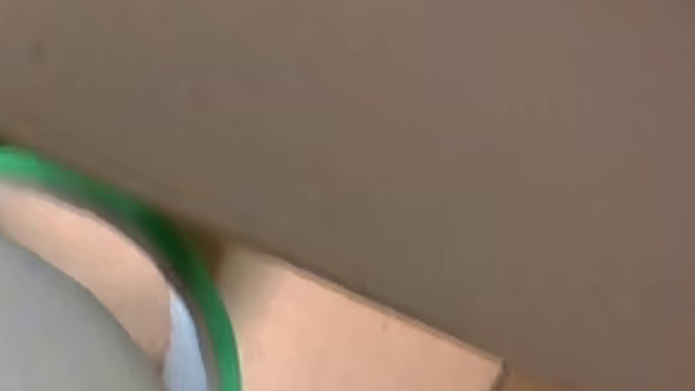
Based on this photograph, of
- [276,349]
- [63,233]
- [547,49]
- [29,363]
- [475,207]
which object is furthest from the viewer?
[276,349]

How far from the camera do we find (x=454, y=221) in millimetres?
103

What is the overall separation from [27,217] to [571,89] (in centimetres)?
11.2

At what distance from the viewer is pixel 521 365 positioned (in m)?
0.10

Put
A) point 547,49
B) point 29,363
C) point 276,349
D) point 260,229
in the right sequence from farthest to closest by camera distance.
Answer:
point 276,349, point 547,49, point 260,229, point 29,363

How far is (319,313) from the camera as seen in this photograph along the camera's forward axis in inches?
7.72

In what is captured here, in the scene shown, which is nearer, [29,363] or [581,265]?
[29,363]

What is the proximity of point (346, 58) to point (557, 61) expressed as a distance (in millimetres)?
43

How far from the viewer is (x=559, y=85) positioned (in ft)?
0.43

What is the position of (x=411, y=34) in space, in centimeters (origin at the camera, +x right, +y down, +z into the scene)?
(0.8, -2.3, 11.8)

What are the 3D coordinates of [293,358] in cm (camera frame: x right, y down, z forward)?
(-1.4, 4.1, 19.6)

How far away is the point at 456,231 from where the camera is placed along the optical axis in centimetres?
10.3

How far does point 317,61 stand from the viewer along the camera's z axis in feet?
0.34

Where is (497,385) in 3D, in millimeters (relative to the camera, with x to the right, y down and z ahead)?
(39, 51, 218)

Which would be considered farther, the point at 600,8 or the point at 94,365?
the point at 600,8

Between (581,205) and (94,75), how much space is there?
71 millimetres

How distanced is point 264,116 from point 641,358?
0.06 meters

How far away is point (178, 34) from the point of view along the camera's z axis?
0.09 meters

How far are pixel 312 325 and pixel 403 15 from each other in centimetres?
9.8

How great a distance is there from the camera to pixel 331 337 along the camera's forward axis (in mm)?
198

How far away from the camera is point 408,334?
0.20 meters

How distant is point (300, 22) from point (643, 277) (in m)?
0.06

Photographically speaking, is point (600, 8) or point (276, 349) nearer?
point (600, 8)
